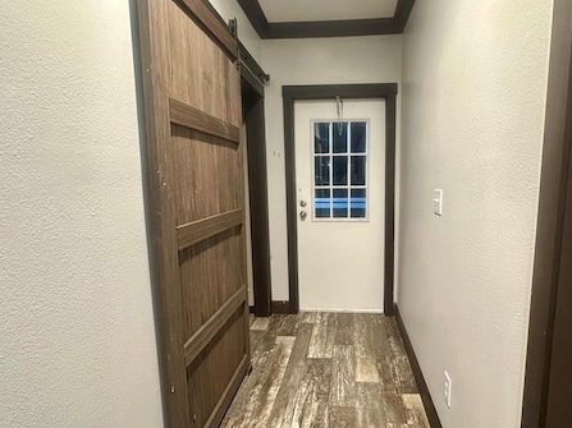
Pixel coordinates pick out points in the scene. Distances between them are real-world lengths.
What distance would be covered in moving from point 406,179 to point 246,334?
1.60 metres

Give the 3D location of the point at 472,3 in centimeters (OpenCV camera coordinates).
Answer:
(66, -74, 110)

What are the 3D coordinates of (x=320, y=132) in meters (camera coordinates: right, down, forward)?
(0.33, -0.72, 2.91)

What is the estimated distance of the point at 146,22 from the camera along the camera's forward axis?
1155 mm

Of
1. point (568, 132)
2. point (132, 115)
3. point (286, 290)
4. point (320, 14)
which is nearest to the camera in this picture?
point (568, 132)

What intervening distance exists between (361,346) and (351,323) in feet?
1.30

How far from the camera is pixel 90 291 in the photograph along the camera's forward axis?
0.98 m

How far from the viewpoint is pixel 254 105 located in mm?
2855

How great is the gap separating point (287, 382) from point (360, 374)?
465mm

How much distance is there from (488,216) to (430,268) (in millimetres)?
782

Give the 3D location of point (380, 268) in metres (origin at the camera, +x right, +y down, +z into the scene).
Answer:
(0.88, 0.50, 2.93)

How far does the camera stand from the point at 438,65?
1540 mm

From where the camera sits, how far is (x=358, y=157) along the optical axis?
2856mm

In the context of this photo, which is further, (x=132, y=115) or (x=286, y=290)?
(x=286, y=290)

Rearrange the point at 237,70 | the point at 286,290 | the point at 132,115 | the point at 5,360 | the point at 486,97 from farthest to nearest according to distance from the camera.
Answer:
the point at 286,290 → the point at 237,70 → the point at 132,115 → the point at 486,97 → the point at 5,360

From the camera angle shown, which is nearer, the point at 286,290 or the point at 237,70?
the point at 237,70

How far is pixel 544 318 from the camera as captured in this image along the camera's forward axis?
0.63 m

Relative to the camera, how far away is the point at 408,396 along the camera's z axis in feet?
5.95

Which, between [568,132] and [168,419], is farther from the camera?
[168,419]

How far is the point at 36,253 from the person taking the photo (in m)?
0.82

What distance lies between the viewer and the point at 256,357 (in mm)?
2398

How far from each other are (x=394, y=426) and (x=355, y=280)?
1.47m

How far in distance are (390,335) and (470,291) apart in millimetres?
1646
